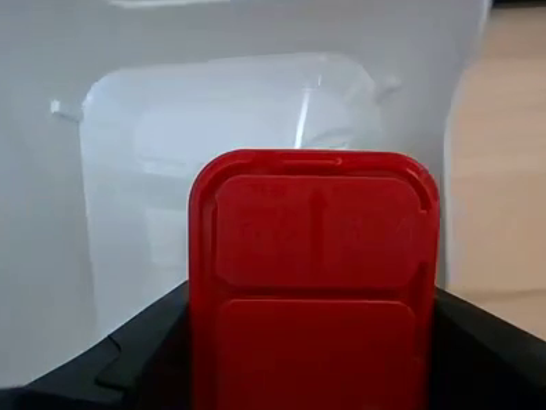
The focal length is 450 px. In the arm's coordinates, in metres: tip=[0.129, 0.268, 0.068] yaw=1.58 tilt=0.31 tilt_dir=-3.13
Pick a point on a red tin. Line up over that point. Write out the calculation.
Red tin: pixel (310, 307)
Spot straight below the gripper: (297, 306)
Offset right in the picture: about 0.000 m
Offset up in the picture: about 0.006 m
Picture right, in the arm's axes = (cos(yaw), sin(yaw)) = (cos(1.58), sin(1.58)) = (-0.009, 1.000)
Picture up, in the arm's axes = (-sin(yaw), cos(yaw)) = (-1.000, -0.009)
Move = offset right * picture right + offset up * picture up = 0.000 * (-0.009, 1.000) + 0.006 * (-1.000, -0.009) = (-0.006, 0.000) m
New position = tip + move = (0.129, 0.268) + (-0.006, 0.000) = (0.123, 0.268) m
Length of the move = sqrt((-0.006)^2 + 0.000^2) = 0.006 m
Lined up before the move (within 0.02 m)? 0.006 < 0.02, so yes
